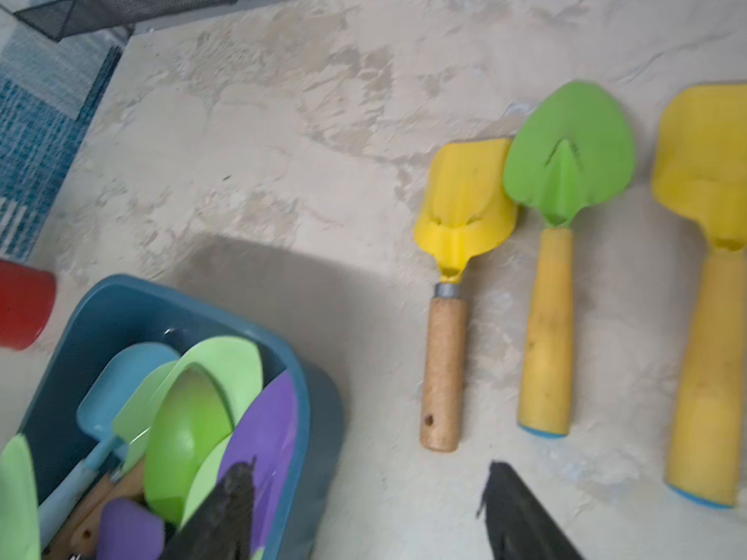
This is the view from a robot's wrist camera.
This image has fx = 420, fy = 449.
Q: If a visual-servo error is the large yellow shovel at (732, 161)'s pixel position minus the small yellow shovel at (445, 337)'s, does the x part of that error point left or right?
A: Right
Q: In a y-up frame laid over the photo, is the y component of the offset vector from the small yellow shovel at (445, 337) toward the large yellow shovel at (732, 161) negative or positive?
A: Positive
Q: If the large yellow shovel at (732, 161) and the green shovel at (566, 155) were accidentally swapped, on which side of the green shovel at (566, 155) would the large yellow shovel at (732, 161) then be, right or left?
A: Left
Q: From the camera's view, a person staring at the green shovel at (566, 155) hears 'look at the small yellow shovel at (445, 337)'. Which way do they turn, right or left?
A: Left
